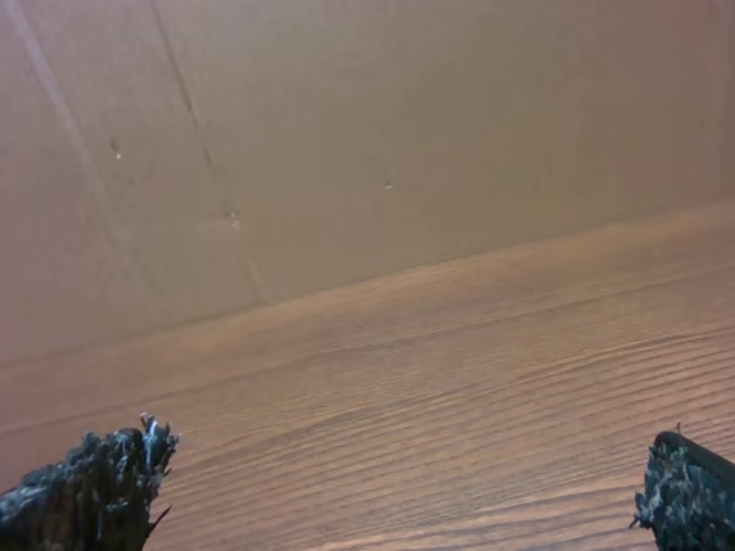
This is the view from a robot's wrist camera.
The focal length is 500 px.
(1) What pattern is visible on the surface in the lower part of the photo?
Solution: Wavy, roughly parallel grain lines
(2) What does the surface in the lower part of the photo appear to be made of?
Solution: Wood or wood-effect laminate
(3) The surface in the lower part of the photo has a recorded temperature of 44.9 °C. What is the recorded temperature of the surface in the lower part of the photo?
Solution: 44.9 °C
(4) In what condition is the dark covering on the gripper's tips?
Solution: The dark covering is frayed and ragged.
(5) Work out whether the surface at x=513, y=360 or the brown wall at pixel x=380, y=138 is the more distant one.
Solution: the brown wall at pixel x=380, y=138
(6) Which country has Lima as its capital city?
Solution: Peru
